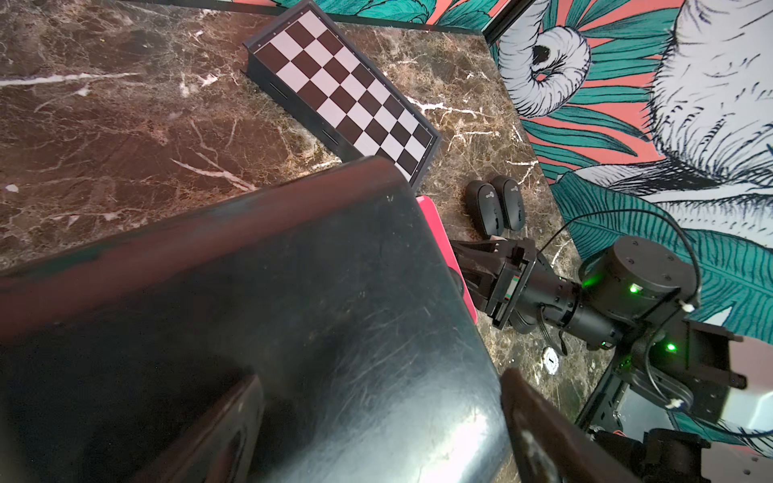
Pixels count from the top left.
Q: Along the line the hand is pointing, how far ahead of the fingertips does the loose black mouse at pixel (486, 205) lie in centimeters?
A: 33.8 centimeters
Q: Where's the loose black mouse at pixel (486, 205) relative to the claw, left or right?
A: Right
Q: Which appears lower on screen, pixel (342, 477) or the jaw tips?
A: Pixel (342, 477)
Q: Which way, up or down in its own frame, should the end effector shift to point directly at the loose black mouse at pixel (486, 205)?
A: Down
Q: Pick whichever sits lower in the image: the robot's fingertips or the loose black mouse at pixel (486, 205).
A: The robot's fingertips
